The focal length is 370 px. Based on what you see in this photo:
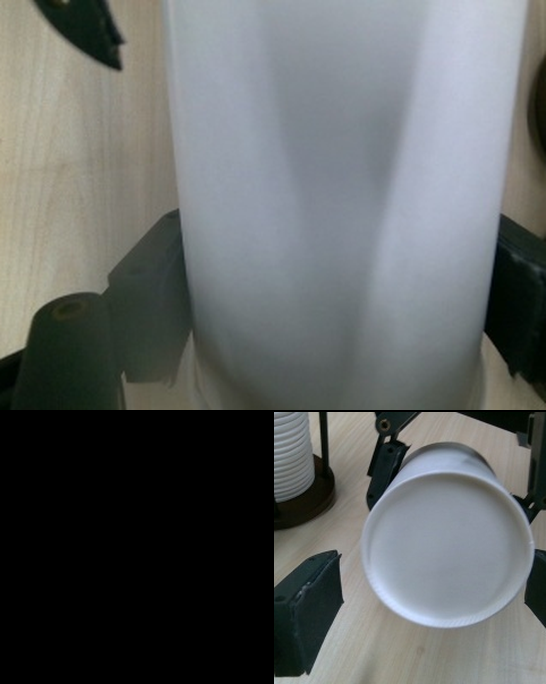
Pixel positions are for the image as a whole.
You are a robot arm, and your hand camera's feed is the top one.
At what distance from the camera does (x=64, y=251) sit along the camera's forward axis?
0.165m

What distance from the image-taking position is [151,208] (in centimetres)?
16.6

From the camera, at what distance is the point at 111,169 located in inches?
6.54

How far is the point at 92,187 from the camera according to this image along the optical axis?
0.544 ft

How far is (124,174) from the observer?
0.546ft

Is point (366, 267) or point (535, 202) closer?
point (366, 267)

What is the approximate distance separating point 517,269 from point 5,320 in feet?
0.625

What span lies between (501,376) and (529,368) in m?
0.131

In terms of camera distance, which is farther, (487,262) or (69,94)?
(69,94)

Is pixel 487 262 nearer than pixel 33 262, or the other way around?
pixel 487 262

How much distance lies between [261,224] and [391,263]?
2.0cm

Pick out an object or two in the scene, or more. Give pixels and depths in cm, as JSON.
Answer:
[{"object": "cup", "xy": [343, 195], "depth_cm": 5.1}]

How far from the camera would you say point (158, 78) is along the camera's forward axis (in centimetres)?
16.8

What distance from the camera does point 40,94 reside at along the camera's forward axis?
16.7cm

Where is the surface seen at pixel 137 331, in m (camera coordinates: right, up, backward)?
(-0.023, -0.021, -0.063)

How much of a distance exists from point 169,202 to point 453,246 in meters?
0.134

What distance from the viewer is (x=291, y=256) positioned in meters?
0.054

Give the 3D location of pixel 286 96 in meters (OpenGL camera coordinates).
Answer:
(0.002, 0.014, -0.049)
